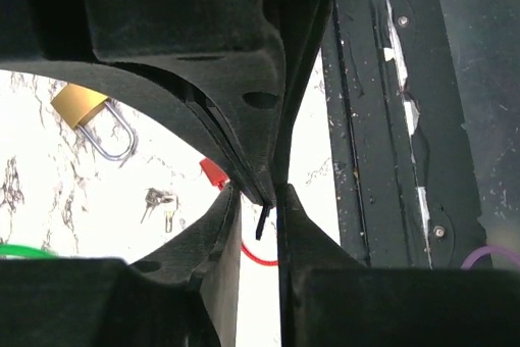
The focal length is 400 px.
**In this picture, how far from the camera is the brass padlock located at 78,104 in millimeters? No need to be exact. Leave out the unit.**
463

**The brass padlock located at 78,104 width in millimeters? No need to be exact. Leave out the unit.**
45

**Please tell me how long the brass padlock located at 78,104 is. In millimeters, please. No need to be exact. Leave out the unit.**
111

